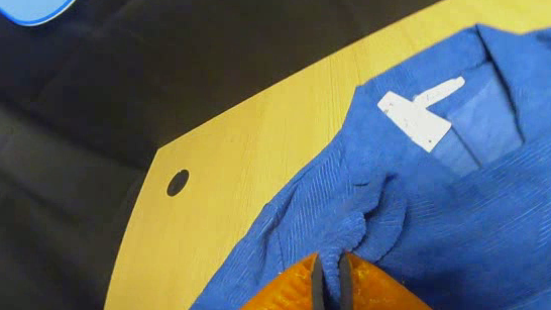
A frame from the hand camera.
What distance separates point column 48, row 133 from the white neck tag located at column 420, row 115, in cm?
58.9
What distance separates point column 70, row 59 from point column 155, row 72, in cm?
15.4
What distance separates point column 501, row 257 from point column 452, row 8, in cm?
39.5
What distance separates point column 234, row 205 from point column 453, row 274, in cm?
28.7
